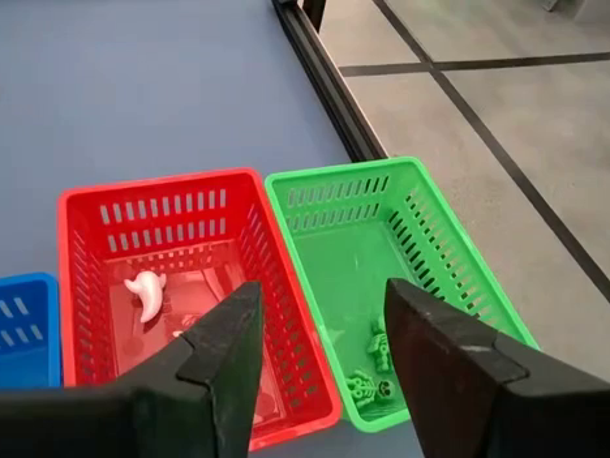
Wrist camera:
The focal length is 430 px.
Query: Does the end effector need a leftward or rightward shift to align with the red basket seen at x=179, y=294?
Result: left
Query: How far does the hand need to go straight ahead to be even with the white ghost seen at x=147, y=294? Answer in cm. Leave out the unit.
Result: 12.7
Query: Tell me the sideways offset of the white ghost seen at x=147, y=294 relative to the end effector. Answer in cm. Leave out the unit. Use signs: + is right.
Result: -8.9
Query: Estimate the camera's range to the red basket seen at x=179, y=294. Answer in cm. Leave out the unit.
Result: 26.7
